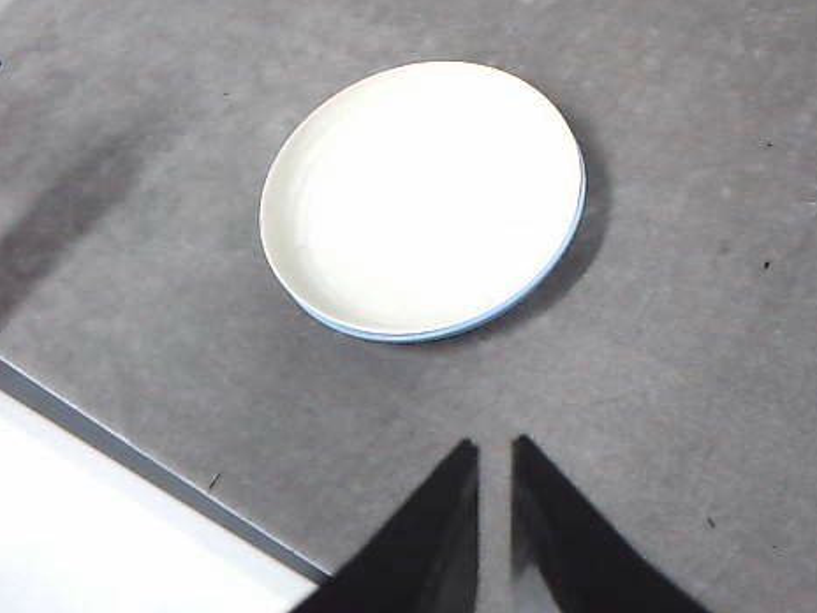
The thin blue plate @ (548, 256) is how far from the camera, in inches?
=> Maybe 17.7 inches.
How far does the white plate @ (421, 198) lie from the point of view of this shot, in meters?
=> About 0.512 meters.
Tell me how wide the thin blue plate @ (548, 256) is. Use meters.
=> About 0.200 meters across.
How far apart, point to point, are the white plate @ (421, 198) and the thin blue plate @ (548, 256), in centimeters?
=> roughly 10.7 centimeters
